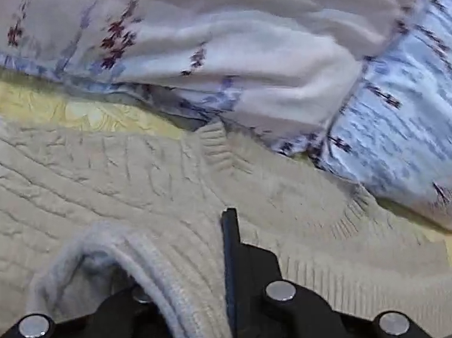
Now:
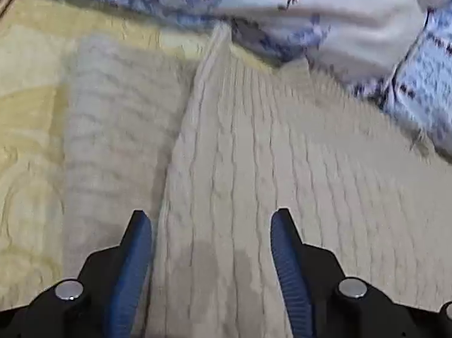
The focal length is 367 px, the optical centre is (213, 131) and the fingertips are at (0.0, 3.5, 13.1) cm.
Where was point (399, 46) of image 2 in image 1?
[330, 100]
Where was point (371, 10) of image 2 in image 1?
[291, 68]
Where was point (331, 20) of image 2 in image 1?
[246, 82]
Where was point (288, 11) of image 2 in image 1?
[195, 76]
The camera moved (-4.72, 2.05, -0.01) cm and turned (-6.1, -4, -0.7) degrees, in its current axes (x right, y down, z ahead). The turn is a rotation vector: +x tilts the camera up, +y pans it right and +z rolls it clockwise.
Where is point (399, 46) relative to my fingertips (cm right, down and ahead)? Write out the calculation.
Match in image 1: (330, 100)
Lens distortion: too large to triangulate
Depth by eye ~ 29.9 cm
Right of the camera ~ 17.1 cm
Down from the camera ~ -7.8 cm
From the fingertips = (right, down, depth) - fingertips = (17.1, -7.8, 29.9) - (0.0, 3.5, 13.1) = (17.1, -11.3, 16.8) cm
Is that point where the fingertips would close? no
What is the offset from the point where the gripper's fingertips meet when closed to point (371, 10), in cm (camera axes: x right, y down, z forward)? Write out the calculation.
Match in image 1: (291, 68)
Lens distortion: too large to triangulate
Depth by eye ~ 25.9 cm
Right of the camera ~ 12.4 cm
Down from the camera ~ -9.6 cm
From the fingertips = (right, down, depth) - fingertips = (12.4, -9.6, 25.9) - (0.0, 3.5, 13.1) = (12.4, -13.1, 12.8) cm
Is that point where the fingertips would close? no
